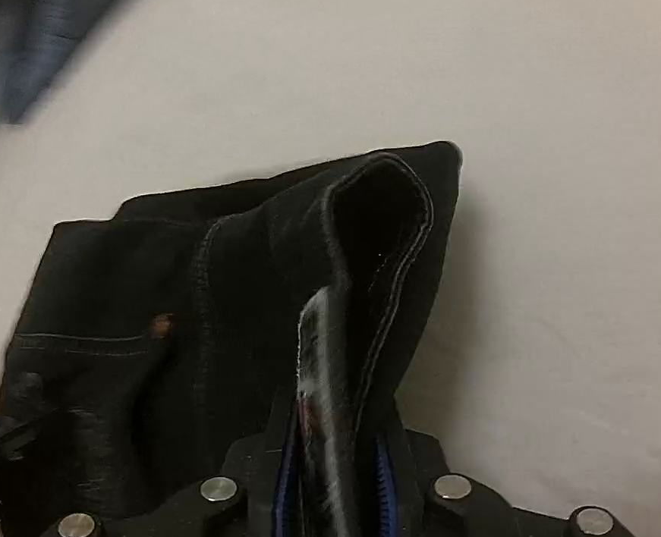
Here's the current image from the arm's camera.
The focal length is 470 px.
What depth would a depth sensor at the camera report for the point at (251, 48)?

14.6 inches

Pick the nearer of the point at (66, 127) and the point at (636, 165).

the point at (636, 165)

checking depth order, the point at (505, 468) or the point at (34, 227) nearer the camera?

the point at (505, 468)

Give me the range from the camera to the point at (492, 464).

5.3 inches

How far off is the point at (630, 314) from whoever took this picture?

5.0 inches

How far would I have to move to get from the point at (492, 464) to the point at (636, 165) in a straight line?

4.7 inches

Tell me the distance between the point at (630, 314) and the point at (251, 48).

14.1 inches

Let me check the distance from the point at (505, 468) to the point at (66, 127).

29.5 inches

